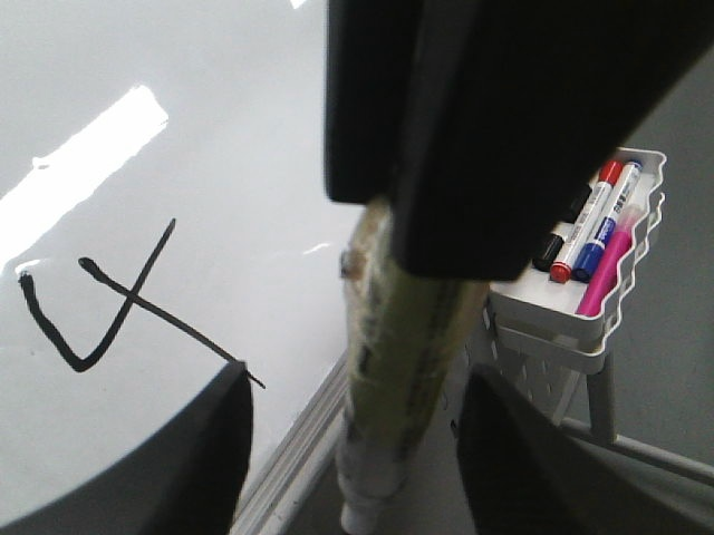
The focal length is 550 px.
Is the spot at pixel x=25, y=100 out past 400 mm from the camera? No.
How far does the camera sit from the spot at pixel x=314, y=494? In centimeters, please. 20.2 cm.
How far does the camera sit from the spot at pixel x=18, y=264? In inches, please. 7.9 in.
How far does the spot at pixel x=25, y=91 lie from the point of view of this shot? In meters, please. 0.225 m.
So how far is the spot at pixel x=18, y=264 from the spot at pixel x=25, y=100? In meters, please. 0.070 m.
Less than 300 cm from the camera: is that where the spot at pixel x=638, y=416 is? Yes.
